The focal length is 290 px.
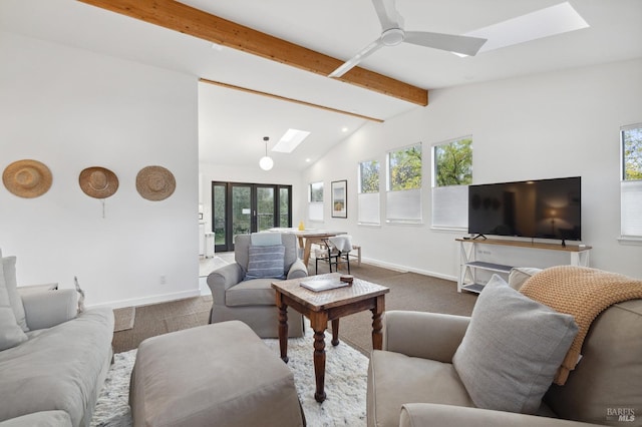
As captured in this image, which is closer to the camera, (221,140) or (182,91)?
(182,91)

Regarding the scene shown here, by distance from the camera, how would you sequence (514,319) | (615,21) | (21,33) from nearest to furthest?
(514,319), (615,21), (21,33)

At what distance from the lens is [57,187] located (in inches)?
128

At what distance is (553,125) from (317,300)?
3729 mm

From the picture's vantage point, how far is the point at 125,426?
61.6 inches

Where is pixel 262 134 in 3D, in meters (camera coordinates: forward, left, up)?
(6.43, 1.31, 1.75)

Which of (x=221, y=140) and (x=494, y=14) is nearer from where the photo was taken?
(x=494, y=14)

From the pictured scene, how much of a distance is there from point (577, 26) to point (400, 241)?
12.5 ft

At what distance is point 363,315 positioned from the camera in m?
3.15

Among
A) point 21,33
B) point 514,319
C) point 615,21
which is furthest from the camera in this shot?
point 21,33

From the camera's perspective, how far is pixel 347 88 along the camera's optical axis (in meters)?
4.62

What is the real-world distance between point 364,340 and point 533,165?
318 cm

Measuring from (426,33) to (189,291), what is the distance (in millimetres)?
3951

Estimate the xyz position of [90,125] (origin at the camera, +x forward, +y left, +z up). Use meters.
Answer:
(3.39, 2.70, 1.03)

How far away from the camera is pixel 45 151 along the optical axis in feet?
10.5

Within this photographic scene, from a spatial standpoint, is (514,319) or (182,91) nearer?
(514,319)

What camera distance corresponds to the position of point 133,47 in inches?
130

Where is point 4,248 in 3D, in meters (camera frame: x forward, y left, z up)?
(3.01, 3.29, -0.36)

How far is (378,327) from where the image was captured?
6.57 ft

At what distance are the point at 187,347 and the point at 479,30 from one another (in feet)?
12.4

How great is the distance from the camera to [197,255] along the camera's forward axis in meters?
3.99

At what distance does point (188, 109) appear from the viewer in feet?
12.8

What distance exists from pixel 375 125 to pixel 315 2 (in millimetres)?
3811
